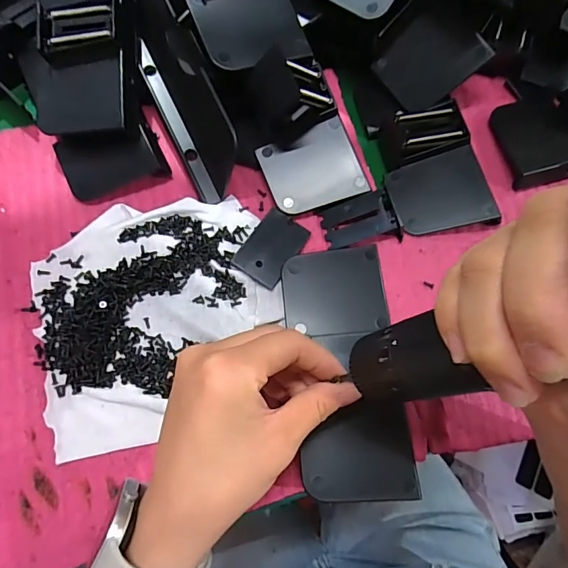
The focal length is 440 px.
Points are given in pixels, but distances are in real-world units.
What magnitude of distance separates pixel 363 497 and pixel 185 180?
0.261m

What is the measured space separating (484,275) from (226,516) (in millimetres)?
155

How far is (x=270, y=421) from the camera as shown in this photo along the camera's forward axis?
0.688ft

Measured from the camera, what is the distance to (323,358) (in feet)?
0.756

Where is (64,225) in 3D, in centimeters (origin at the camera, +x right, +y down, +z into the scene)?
(-16.8, -4.5, 34.1)

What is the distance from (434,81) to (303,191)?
0.138m

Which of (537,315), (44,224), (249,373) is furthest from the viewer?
(44,224)

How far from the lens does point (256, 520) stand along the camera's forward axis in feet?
1.658

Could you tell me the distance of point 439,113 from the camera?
347 millimetres

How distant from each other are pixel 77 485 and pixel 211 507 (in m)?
0.136

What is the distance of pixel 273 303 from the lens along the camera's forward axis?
318 millimetres

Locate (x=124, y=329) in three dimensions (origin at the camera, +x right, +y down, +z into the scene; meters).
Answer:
(-0.112, 0.032, 0.310)

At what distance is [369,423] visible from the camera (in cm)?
27.5

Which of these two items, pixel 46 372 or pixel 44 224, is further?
pixel 44 224

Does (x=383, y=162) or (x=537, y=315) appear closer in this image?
(x=537, y=315)

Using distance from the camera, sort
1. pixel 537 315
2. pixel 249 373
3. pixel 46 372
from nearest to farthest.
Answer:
pixel 537 315
pixel 249 373
pixel 46 372

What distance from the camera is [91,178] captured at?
0.344 meters

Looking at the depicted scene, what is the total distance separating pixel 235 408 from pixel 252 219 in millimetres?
179

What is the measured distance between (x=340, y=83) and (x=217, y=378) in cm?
30.0

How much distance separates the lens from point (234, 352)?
0.201 m

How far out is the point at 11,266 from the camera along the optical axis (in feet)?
1.078

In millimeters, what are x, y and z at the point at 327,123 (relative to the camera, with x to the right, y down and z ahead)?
(33, -122, 335)

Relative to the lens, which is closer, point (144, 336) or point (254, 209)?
point (144, 336)
